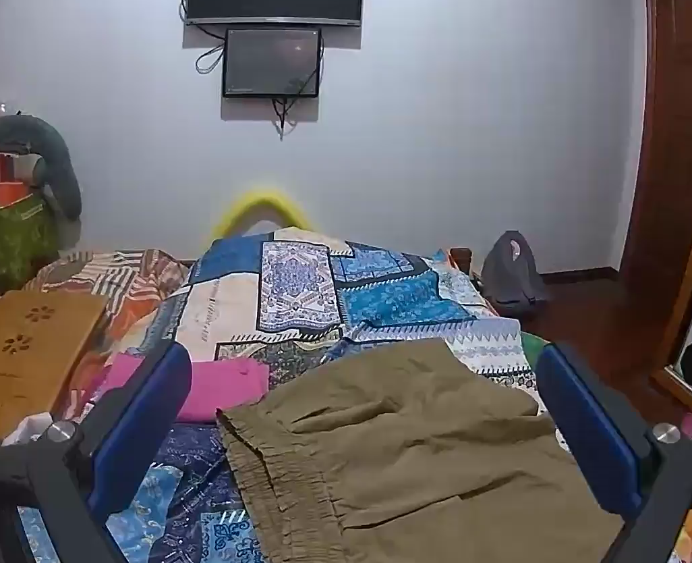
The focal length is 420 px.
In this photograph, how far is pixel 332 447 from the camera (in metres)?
0.42

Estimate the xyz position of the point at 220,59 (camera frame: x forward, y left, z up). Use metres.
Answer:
(1.501, 0.538, 0.909)

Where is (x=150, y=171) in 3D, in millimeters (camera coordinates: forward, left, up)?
(1636, 867, 460)

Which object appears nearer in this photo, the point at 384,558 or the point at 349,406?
the point at 384,558

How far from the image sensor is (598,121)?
189.2cm

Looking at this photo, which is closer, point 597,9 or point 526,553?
point 526,553

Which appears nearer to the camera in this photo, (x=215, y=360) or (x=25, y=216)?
(x=215, y=360)

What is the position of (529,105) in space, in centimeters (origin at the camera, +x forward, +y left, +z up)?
(179.6, -92.5, 86.1)

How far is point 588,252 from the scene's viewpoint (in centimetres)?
224.5

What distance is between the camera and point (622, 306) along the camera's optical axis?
1979 millimetres

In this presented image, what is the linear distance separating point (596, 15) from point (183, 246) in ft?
8.20

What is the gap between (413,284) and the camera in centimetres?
85.7

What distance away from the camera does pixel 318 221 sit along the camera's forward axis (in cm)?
187.0

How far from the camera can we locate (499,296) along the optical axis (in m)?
1.82

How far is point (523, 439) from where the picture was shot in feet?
1.54

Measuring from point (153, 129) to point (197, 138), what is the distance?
0.21m

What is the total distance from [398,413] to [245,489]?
225 mm

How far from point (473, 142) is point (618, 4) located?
52.88 inches

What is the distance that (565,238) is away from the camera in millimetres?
2166

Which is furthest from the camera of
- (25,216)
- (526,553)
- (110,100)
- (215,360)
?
(110,100)

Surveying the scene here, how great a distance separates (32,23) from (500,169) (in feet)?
8.00

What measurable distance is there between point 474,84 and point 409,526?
1.88 meters

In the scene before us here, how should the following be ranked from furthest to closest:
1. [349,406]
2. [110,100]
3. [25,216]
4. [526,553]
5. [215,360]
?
[110,100] → [25,216] → [215,360] → [349,406] → [526,553]
